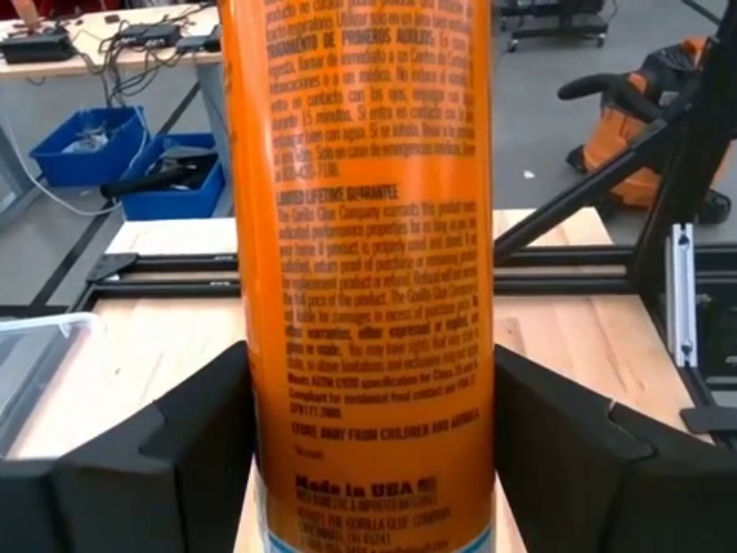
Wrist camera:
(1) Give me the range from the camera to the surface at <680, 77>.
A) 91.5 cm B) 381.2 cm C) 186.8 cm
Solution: C)
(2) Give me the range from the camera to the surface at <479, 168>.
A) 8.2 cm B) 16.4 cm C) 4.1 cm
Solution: A)
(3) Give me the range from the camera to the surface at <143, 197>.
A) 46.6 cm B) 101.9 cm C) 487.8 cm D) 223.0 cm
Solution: D)
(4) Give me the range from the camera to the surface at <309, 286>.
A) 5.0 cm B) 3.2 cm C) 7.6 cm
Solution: C)
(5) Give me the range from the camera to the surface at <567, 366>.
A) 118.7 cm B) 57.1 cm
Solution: B)
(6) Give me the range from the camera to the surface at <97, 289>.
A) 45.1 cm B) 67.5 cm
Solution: B)
